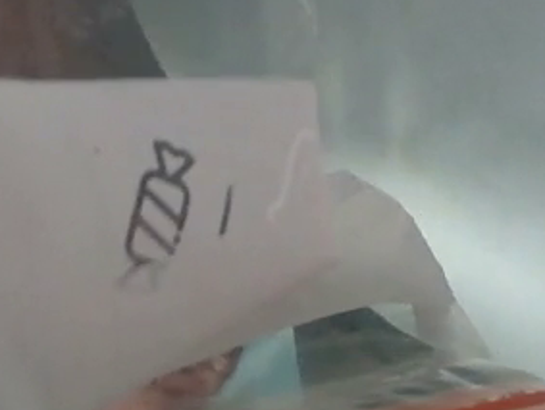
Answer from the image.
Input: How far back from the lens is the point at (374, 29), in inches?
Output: 5.8 in
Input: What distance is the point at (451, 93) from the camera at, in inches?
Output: 5.8 in
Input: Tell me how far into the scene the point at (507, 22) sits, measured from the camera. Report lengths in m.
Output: 0.129 m
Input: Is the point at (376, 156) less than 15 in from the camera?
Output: yes
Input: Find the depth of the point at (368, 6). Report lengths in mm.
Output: 145 mm
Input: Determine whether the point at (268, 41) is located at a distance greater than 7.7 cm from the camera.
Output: yes
